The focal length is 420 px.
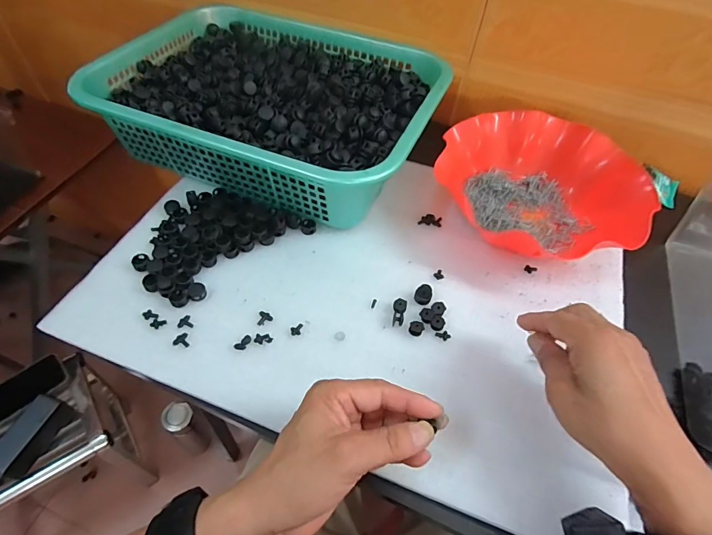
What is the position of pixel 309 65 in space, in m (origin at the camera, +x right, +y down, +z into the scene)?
(-0.062, -0.269, 0.563)

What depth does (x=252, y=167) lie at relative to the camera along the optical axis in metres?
0.441

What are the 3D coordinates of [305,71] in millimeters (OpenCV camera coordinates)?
(-66, -257, 554)

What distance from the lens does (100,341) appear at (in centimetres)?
38.1

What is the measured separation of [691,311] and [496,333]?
206 millimetres

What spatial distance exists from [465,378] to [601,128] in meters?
0.416

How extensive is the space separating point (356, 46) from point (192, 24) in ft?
0.772

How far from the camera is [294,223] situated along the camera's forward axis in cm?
47.4

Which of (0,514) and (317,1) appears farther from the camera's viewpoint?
(0,514)

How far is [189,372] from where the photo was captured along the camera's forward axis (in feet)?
1.216

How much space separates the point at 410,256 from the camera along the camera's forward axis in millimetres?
467

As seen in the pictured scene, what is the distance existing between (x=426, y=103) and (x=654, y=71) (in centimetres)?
28.4

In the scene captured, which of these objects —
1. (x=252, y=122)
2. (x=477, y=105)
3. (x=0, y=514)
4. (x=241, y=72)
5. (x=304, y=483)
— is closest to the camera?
(x=304, y=483)

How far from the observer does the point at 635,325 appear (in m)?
0.480

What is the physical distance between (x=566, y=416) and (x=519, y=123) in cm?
38.2

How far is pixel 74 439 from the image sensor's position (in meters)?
0.745

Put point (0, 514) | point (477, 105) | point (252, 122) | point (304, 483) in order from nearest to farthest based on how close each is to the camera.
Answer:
point (304, 483)
point (252, 122)
point (477, 105)
point (0, 514)

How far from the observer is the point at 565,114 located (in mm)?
592

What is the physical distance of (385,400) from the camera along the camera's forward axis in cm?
29.3

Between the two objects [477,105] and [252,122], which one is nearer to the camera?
[252,122]

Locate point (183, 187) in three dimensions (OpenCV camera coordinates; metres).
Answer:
(-0.203, -0.094, 0.492)

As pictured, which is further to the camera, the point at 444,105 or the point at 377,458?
the point at 444,105

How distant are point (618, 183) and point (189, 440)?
91.5 cm
